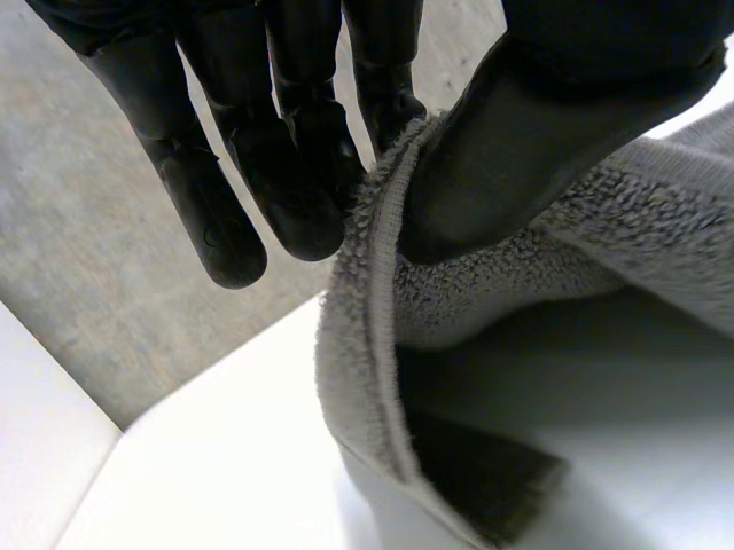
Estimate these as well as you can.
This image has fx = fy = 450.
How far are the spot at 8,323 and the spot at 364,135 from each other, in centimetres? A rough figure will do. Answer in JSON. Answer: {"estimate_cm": 52}
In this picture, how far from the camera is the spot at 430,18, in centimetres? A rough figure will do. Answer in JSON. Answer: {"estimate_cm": 64}
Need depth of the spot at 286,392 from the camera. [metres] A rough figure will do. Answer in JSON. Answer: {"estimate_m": 0.45}
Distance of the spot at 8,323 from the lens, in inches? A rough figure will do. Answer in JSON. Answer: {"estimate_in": 22}
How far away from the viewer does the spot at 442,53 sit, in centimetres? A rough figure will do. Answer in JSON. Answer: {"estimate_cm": 65}
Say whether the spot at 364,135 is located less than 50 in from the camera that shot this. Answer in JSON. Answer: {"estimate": true}
